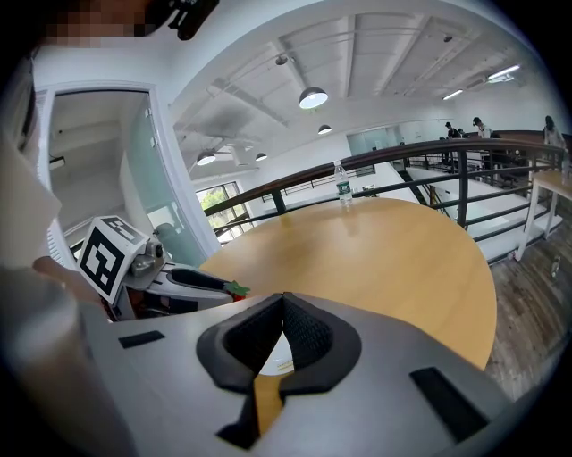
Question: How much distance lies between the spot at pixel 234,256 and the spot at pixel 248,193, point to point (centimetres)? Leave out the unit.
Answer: 60.9

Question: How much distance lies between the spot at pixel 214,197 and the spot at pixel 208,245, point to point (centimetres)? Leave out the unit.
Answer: 459.0

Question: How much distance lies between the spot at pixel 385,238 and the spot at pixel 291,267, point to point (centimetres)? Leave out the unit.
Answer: 27.1

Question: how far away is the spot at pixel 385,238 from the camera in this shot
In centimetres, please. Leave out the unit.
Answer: 31.8

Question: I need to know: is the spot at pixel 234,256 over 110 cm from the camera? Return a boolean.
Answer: False

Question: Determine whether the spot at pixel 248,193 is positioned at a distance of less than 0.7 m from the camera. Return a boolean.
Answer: False

